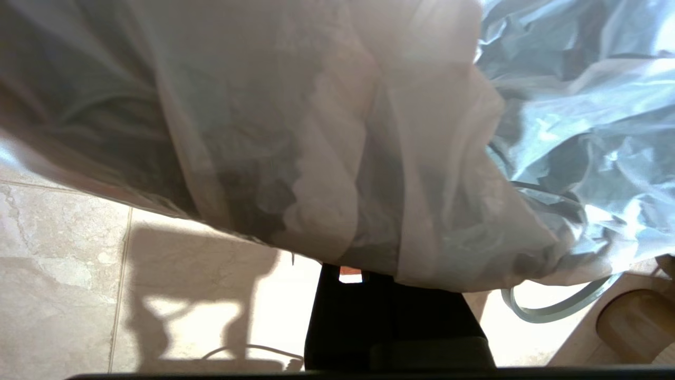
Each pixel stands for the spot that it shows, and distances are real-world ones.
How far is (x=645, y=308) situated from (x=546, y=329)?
6.42 inches

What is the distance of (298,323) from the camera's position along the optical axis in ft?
1.537

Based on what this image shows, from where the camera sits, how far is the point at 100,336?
385 mm

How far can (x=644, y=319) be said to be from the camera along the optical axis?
0.596 meters

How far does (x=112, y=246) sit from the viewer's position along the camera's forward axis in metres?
0.338

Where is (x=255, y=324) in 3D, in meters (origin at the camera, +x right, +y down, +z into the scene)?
(-0.106, 0.171, 0.446)

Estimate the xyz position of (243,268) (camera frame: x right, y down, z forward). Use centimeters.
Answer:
(-10.9, 8.8, 40.1)

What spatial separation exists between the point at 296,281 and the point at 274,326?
0.259ft

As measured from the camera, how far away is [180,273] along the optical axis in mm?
376

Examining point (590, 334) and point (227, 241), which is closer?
point (227, 241)

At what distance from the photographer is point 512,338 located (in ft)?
2.128

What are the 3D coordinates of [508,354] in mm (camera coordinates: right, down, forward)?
(338, 317, 670)

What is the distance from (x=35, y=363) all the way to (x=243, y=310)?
0.737ft

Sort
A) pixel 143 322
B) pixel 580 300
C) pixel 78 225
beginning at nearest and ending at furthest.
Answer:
pixel 78 225 → pixel 143 322 → pixel 580 300

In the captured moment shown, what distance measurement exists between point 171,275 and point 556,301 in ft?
2.111

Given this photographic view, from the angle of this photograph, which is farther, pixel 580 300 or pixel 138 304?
pixel 580 300

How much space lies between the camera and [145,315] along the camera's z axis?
38.9 cm

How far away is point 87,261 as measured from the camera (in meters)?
0.338

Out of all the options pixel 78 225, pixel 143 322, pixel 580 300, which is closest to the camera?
pixel 78 225

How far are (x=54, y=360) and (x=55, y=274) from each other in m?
0.125

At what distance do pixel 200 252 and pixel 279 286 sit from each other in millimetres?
109

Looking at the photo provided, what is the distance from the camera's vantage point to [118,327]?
0.386 m

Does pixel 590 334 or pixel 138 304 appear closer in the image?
pixel 138 304
